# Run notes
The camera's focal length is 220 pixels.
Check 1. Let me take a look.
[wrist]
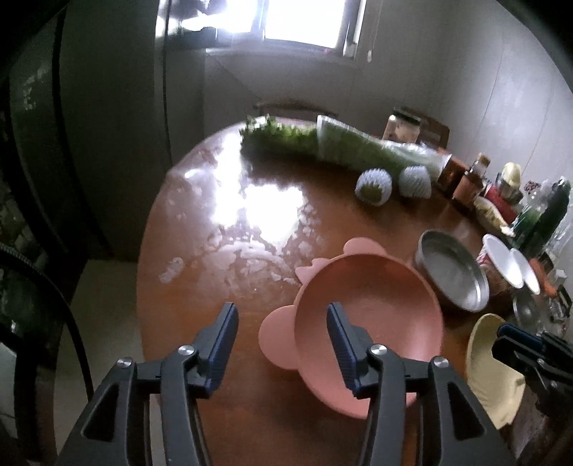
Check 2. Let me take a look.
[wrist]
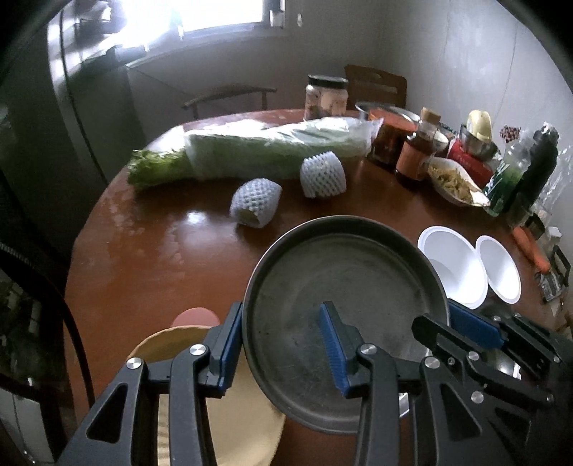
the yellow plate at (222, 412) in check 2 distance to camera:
5.8 inches.
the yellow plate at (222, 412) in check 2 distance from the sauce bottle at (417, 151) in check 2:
17.3 inches.
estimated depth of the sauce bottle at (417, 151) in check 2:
11.5 inches.
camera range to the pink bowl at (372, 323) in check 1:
7.1 inches.
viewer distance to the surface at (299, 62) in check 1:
35.6 inches.
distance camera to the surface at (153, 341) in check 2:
6.1 inches.
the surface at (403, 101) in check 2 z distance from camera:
37.5 inches.
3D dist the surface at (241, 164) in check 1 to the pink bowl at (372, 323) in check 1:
12.2 inches.
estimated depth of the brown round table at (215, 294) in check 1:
7.3 inches.
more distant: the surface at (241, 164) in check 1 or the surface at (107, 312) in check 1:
The surface at (107, 312) in check 1.
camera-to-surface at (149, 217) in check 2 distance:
11.4 inches.
